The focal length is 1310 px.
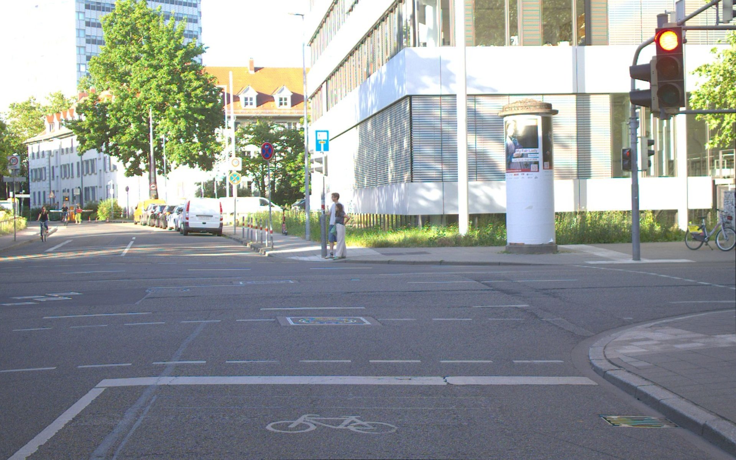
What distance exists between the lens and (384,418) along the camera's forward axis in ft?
31.5

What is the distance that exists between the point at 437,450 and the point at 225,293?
1365 cm

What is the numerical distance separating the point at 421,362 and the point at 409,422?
3358 millimetres

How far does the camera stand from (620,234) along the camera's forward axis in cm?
4016

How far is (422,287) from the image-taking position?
2284cm

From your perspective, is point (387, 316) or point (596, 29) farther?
point (596, 29)

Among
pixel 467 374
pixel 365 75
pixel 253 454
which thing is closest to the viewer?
pixel 253 454

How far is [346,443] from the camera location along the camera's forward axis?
8.50 metres

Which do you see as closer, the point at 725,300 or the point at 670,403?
the point at 670,403

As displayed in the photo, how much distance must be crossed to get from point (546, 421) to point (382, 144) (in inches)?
1955

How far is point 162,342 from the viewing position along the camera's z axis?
14.5 meters

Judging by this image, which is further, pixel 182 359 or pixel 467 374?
pixel 182 359

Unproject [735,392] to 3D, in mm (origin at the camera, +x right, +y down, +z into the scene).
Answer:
(2896, 1303, 10289)

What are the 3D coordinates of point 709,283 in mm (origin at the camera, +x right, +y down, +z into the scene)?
(6076, 1014, 23203)

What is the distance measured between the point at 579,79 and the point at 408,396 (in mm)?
38115

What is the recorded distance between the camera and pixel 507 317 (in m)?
17.4

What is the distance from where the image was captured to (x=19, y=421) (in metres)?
9.54

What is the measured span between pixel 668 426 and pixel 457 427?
1.59 metres

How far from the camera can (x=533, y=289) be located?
73.1ft

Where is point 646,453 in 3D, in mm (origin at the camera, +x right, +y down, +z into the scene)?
(1795, 1450, 8409)

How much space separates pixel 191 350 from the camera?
13.7 metres

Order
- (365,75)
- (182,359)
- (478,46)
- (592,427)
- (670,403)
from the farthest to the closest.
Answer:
(365,75)
(478,46)
(182,359)
(670,403)
(592,427)

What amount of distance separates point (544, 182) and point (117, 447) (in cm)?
2858
